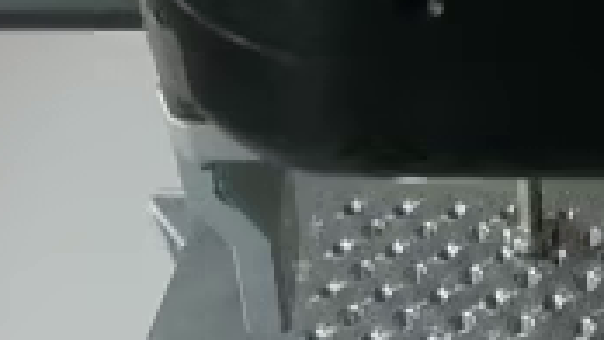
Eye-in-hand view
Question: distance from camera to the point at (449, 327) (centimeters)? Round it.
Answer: 35 centimeters

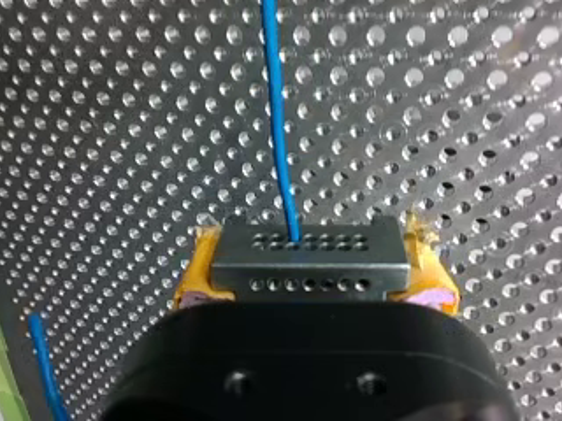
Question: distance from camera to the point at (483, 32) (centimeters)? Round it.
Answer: 24 centimeters

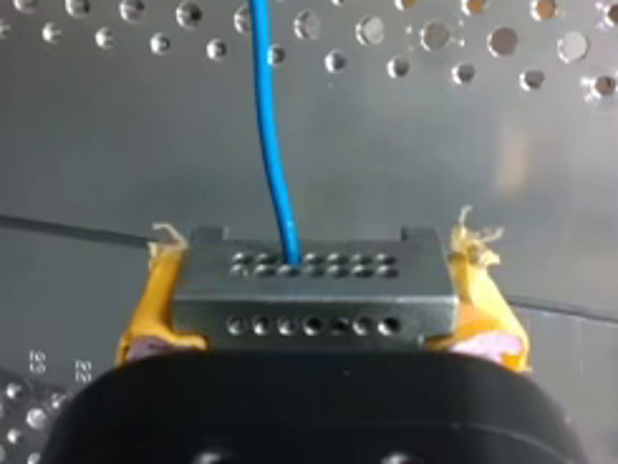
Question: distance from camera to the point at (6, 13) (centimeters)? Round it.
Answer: 26 centimeters

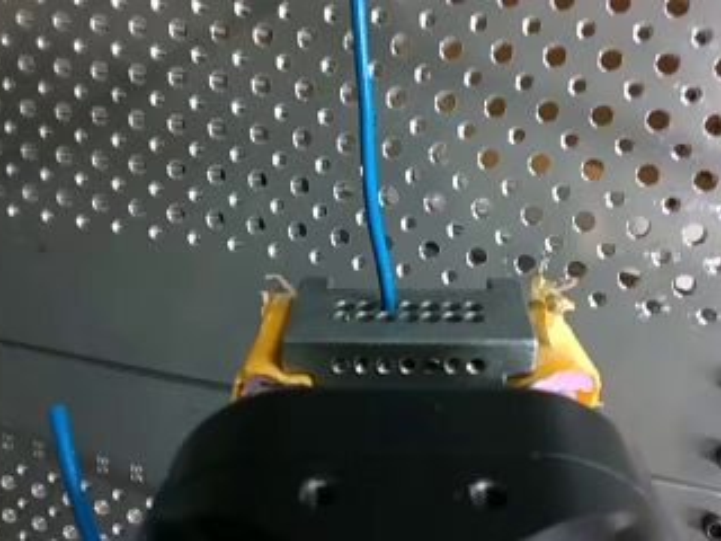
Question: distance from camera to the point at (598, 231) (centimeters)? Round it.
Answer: 26 centimeters

